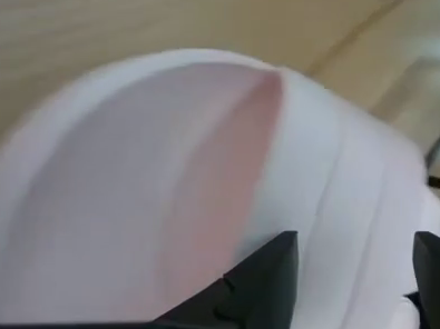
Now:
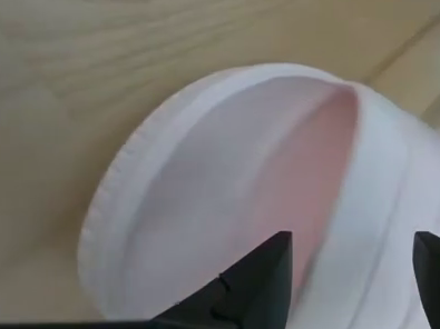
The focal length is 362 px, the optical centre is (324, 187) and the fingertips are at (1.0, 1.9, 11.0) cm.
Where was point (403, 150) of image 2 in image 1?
[335, 137]
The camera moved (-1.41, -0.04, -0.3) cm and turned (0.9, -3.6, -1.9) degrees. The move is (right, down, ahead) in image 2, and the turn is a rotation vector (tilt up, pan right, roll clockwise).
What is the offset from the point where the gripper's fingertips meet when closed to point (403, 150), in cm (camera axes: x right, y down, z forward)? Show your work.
Match in image 1: (335, 137)
Lens distortion: small
Without the rotation = (335, 137) rotated by (-0.9, 3.6, 1.9) degrees = (359, 143)
Disparity in x = 359 - 403 = -44 px
Pixels from centre = 359 - 324 = 35 px
Depth = (focal length * move right - pixels from centre * move ahead) / disparity = (362 * (-1.41) - 35 * (-0.3)) / (-44) = (-510.42 - (-10.5)) / (-44) = -499.92 / (-44) = 11.4 cm
Right of the camera = (x - centre x) * depth / focal length = (403 - 324) * 11.4 / 362 = 2.5 cm
Down from the camera = (y - centre y) * depth / focal length = (150 - 187) * 11.4 / 362 = -1.2 cm
From the fingertips = (right, down, depth) - fingertips = (2.5, -1.2, 11.4) - (1.0, 1.9, 11.0) = (1.5, -3.1, 0.4) cm
Between the fingers? no
